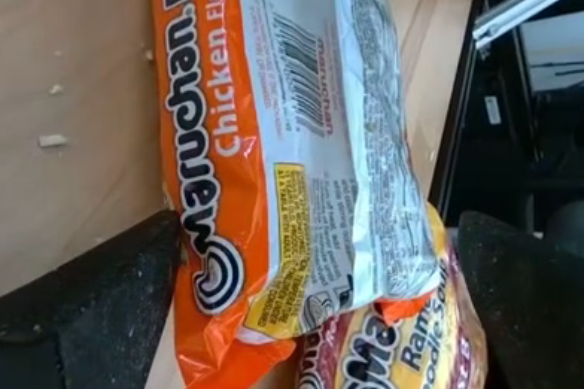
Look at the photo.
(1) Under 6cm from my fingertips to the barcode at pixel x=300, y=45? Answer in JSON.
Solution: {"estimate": true}
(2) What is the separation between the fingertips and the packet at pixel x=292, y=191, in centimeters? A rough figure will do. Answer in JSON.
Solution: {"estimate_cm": 1}
